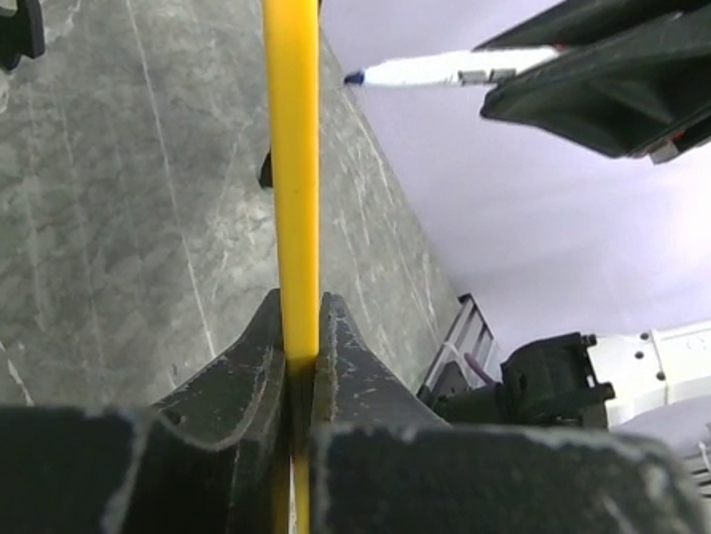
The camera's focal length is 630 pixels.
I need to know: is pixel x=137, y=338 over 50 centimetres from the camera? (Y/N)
N

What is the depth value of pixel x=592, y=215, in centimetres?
around 76.9 centimetres

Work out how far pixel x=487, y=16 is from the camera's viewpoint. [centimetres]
around 74.4 centimetres

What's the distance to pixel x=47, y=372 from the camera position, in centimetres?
around 26.4 centimetres

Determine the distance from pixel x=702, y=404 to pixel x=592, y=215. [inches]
around 10.6 inches

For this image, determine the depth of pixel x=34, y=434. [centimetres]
around 3.3 centimetres

